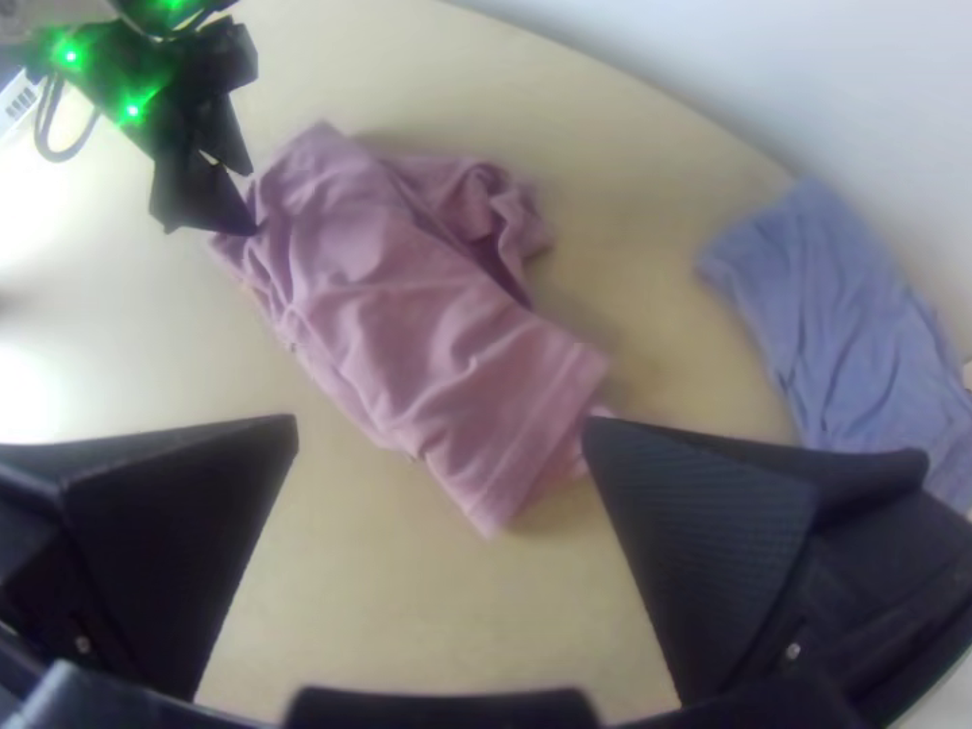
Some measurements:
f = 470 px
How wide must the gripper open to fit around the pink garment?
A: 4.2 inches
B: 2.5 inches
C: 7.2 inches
C
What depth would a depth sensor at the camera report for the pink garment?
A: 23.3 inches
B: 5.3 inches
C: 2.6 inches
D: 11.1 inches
D
